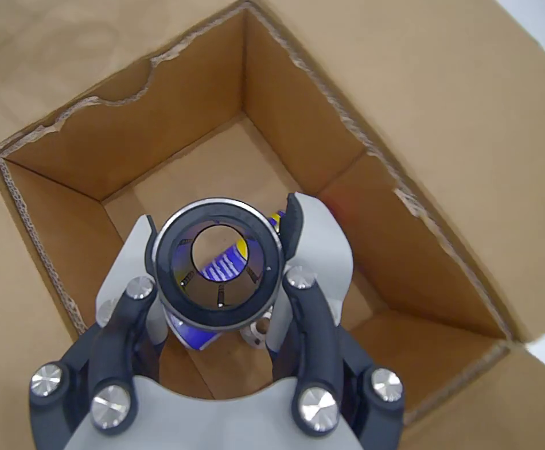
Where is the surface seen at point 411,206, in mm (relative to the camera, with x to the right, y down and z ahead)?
(86, -11, 185)

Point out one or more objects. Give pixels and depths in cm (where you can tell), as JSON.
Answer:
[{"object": "short metal cylinder", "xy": [218, 265], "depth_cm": 26.8}, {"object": "can", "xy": [195, 334]}, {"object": "small metal fitting", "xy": [261, 332]}]

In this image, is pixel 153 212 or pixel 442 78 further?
pixel 153 212

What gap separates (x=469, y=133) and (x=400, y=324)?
173 millimetres

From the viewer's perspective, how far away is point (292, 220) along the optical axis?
109 millimetres

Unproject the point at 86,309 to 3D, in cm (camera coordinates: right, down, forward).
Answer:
(-13.3, 6.1, 17.7)

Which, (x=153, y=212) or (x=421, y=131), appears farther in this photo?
(x=153, y=212)

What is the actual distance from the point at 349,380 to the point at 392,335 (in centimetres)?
20.8

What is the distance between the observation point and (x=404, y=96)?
184 millimetres

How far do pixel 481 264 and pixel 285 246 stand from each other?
0.144 metres

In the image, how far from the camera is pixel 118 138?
9.03 inches

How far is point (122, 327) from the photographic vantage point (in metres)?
0.069

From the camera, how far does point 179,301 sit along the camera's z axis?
0.095 meters

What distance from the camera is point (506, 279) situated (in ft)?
0.587

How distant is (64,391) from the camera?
62 millimetres

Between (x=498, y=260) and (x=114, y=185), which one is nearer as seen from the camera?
(x=498, y=260)

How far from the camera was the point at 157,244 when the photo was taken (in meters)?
0.093

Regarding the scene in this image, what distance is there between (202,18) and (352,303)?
310 millimetres
